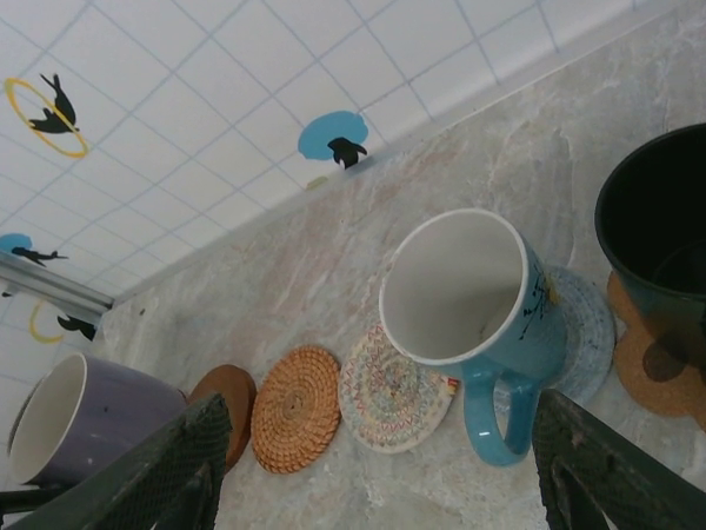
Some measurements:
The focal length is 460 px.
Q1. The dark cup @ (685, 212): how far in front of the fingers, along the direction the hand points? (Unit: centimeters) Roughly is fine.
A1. approx. 15 centimeters

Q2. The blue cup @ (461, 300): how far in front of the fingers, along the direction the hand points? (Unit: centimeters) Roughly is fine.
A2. approx. 17 centimeters

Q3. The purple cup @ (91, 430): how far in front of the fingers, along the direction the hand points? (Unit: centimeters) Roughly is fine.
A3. approx. 14 centimeters

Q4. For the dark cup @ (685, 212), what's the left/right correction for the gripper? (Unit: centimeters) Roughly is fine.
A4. right 16 centimeters

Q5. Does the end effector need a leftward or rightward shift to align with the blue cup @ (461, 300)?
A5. right

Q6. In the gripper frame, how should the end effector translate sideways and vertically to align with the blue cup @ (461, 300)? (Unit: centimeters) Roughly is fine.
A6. right 5 centimeters, down 8 centimeters

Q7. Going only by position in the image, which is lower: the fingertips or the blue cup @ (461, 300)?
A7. the fingertips

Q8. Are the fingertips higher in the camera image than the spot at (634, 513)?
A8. yes

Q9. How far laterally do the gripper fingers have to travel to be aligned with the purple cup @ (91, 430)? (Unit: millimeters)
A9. left 187 millimeters

